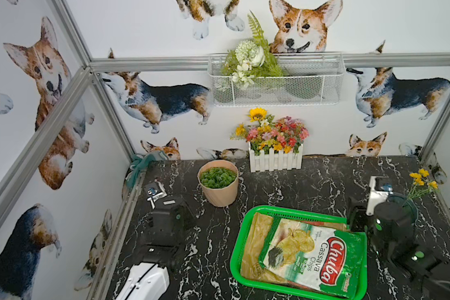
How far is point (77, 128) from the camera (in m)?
0.892
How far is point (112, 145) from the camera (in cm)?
114.2
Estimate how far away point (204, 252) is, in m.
0.981
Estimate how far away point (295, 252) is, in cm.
87.4
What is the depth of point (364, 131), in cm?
116.8
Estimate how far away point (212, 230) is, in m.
1.033
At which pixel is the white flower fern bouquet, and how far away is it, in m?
(251, 60), 0.799 m
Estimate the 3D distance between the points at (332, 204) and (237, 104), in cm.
48.4
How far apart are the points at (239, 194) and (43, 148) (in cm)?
59.8
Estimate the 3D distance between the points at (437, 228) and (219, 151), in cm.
85.6
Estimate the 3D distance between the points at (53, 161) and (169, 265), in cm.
46.2
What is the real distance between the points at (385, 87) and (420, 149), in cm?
36.8
